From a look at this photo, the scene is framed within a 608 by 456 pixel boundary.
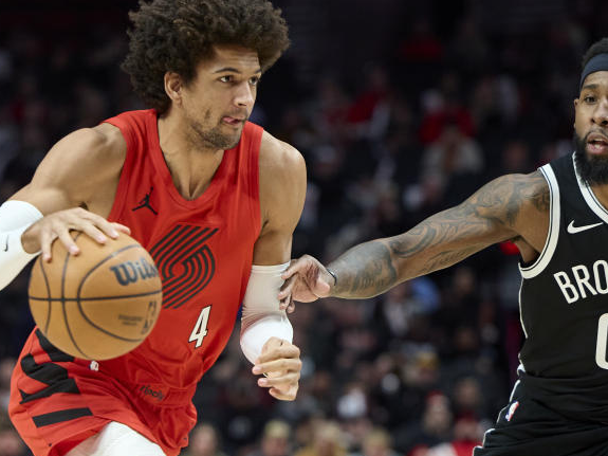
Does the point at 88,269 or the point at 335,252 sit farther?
the point at 335,252

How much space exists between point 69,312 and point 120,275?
0.20 m

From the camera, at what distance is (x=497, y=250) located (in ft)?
41.1

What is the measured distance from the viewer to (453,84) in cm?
1502

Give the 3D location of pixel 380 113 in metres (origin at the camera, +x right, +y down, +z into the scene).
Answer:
(0.96, -1.44, 15.24)

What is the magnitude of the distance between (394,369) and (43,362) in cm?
750

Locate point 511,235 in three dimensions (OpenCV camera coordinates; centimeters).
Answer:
(81, 3, 470)

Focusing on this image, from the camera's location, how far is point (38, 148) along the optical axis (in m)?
14.5

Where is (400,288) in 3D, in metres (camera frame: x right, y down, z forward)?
(0.99, 0.62, 12.36)

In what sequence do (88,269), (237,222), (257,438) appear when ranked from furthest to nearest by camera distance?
1. (257,438)
2. (237,222)
3. (88,269)

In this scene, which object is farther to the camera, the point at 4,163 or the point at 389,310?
the point at 4,163

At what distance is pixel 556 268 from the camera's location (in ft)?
15.1

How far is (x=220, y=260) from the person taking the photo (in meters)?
4.40

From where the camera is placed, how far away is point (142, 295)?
3.76m

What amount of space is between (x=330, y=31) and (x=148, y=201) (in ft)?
47.6

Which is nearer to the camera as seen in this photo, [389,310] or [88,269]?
[88,269]

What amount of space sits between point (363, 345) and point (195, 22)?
8133 millimetres

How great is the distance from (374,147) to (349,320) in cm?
309

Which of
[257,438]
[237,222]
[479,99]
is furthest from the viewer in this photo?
[479,99]

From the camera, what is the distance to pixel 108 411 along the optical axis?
4.17 metres

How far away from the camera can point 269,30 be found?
14.5ft

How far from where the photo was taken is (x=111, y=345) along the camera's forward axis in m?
3.81

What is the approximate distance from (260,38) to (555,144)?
9.25 m
